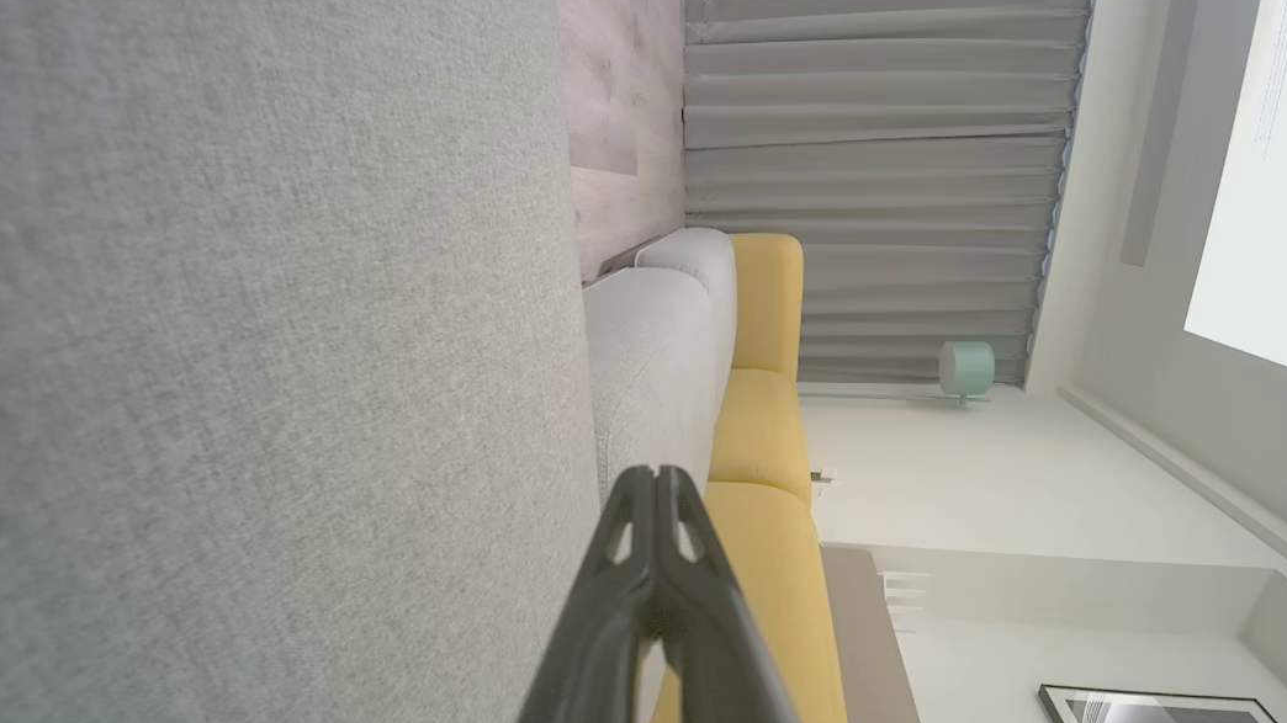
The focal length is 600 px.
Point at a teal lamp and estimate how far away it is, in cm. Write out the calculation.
Position in the image: (964, 356)
Opposite edges: (966, 341), (966, 404)
Apparent size = 404 - 341 = 63 px
Physical size ~ 32.1 cm
Distance = focal length * physical size / apparent size = 600 * 32.1 / 63 = 305.7 cm
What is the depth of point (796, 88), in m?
3.09
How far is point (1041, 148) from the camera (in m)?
2.96
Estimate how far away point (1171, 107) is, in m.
2.50
